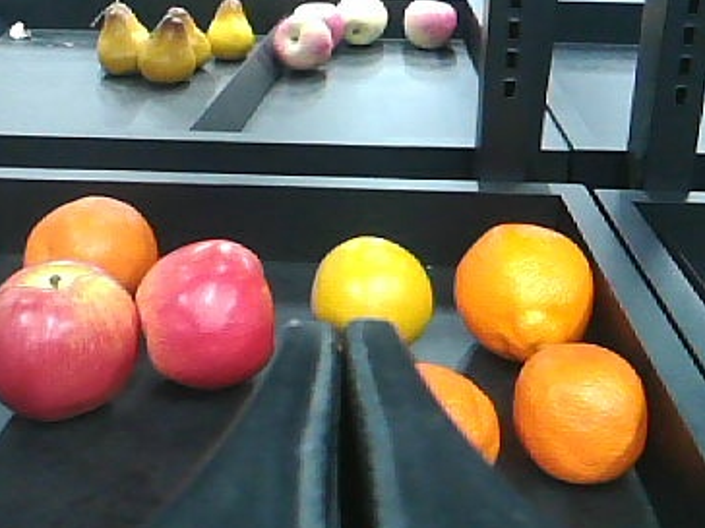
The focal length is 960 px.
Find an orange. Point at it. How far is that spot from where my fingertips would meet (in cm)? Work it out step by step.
Where the fingertips would meet: pixel (334, 392), depth: about 12.0 cm
Orange: pixel (523, 285), depth: about 63.5 cm
Forward = object depth - fingertip depth = 63.5 - 12.0 = 51.5 cm
Right of the fingertips: about 12.5 cm
Down from the fingertips: about 5.8 cm
Total distance = sqrt(forward^2 + right^2 + down^2) = sqrt(51.5^2 + 12.5^2 + 5.8^2) = 53.3 cm
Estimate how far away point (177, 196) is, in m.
0.802
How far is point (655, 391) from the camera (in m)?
0.542
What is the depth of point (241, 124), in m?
1.142
